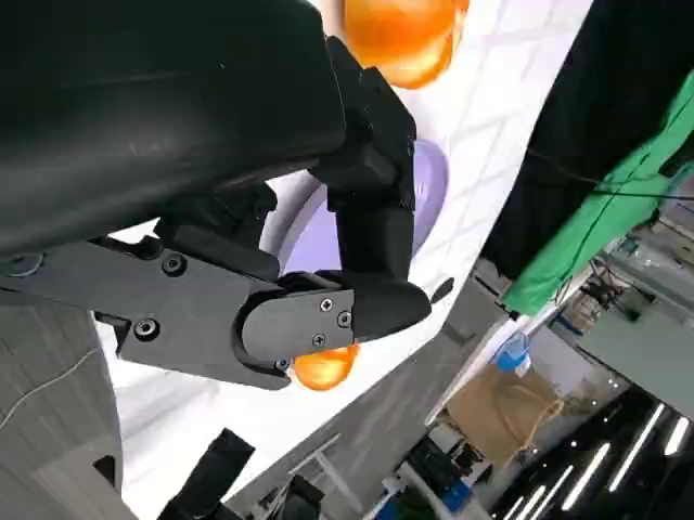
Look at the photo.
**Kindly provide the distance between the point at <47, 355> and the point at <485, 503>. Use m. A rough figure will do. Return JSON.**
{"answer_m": 5.73}

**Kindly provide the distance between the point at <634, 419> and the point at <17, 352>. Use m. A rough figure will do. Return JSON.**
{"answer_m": 6.27}

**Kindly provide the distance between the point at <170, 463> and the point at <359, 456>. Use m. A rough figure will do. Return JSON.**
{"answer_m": 4.39}

